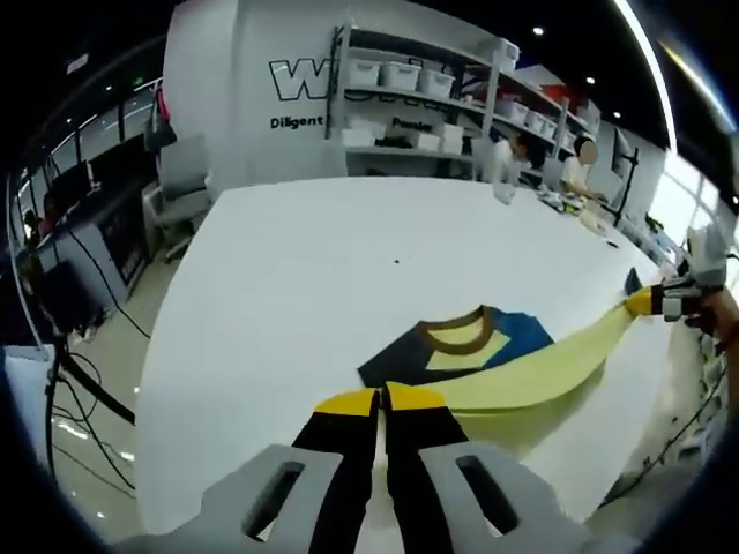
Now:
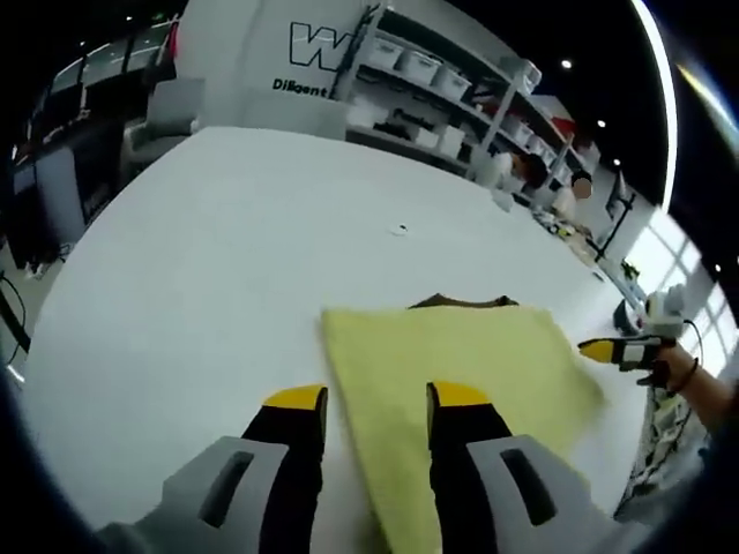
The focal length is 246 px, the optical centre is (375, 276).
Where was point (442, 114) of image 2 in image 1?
[437, 113]
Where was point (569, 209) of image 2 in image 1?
[578, 178]
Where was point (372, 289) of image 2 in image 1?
[371, 318]
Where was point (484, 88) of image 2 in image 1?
[470, 76]
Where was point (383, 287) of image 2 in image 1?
[380, 315]
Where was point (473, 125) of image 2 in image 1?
[470, 115]
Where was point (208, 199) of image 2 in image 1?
[245, 270]
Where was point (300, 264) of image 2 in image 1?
[321, 310]
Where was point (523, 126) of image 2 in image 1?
[516, 104]
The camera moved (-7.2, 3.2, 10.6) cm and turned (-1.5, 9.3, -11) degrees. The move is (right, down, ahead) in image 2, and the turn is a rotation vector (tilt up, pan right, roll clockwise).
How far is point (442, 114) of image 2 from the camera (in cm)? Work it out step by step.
Same point in image 1: (437, 113)
Lens distortion: too large to triangulate
Depth by eye: about 234.1 cm
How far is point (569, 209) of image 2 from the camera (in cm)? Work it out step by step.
Same point in image 1: (578, 178)
Lens distortion: too large to triangulate
Depth by eye: about 169.2 cm
